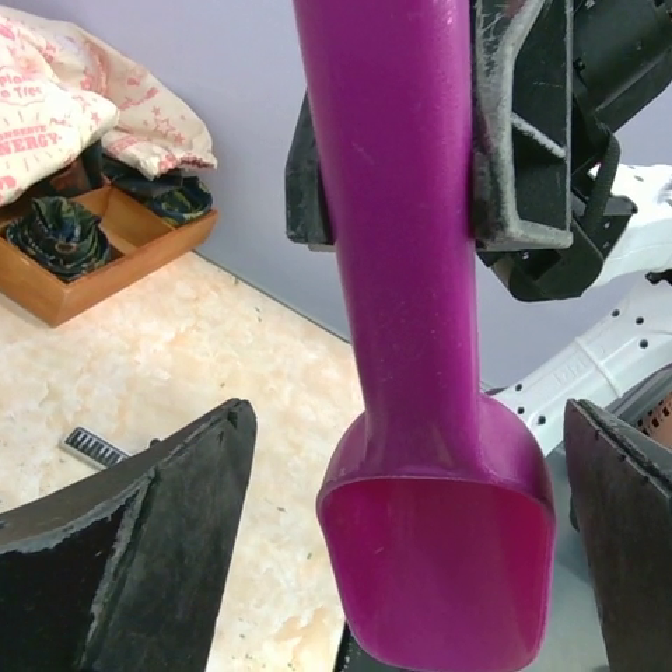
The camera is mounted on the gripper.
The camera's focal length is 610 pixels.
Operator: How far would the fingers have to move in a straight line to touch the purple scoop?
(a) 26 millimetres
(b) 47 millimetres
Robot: (a)
